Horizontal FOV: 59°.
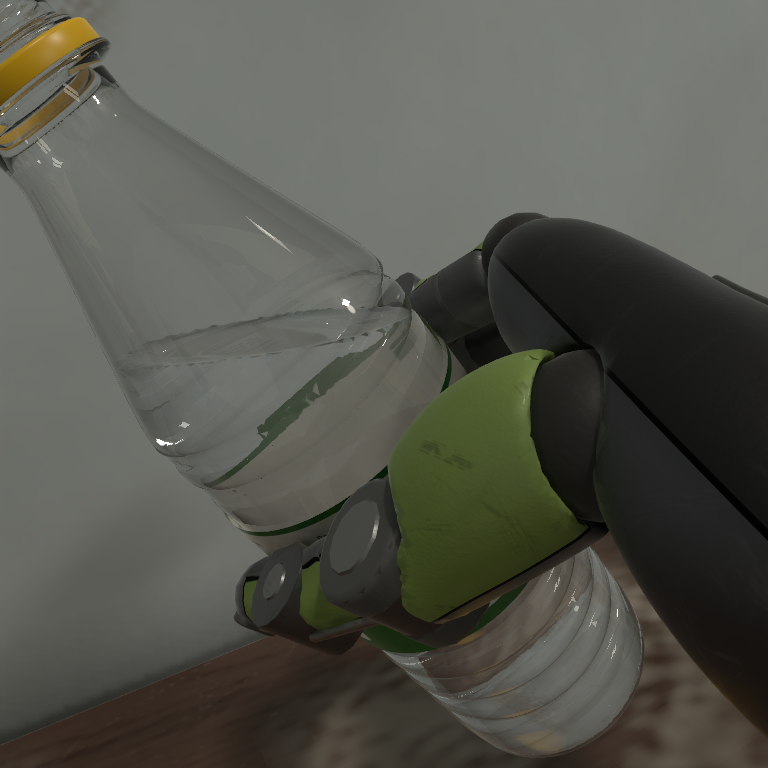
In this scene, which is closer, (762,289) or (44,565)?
(44,565)

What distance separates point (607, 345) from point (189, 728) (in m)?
0.273

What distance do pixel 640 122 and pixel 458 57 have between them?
0.138 meters

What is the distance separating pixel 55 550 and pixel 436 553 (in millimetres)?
265

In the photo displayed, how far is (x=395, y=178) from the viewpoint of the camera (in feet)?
1.166

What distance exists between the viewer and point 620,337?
86 mm

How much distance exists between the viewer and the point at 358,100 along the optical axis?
34.0 cm

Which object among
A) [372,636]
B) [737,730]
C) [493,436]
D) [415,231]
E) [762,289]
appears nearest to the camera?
[493,436]

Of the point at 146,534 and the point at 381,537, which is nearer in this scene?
the point at 381,537

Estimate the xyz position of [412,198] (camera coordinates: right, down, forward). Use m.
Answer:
(0.015, -0.100, 0.361)

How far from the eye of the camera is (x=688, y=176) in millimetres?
451

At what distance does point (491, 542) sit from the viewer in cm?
9.3

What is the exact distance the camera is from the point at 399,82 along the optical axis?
13.74 inches

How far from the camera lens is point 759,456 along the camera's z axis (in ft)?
0.209

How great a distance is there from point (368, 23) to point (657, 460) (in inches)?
12.91

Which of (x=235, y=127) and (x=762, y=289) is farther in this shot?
(x=762, y=289)

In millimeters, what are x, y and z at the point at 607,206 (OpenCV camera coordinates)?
(141, -112, 423)

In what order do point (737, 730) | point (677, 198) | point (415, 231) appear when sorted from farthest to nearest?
point (677, 198) → point (415, 231) → point (737, 730)

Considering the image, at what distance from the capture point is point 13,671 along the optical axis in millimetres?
304

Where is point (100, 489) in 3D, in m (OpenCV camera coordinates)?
(-0.131, 0.049, 0.310)

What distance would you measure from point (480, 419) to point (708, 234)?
44.5 cm

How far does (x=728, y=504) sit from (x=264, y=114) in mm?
306

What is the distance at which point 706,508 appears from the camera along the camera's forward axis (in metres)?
0.066
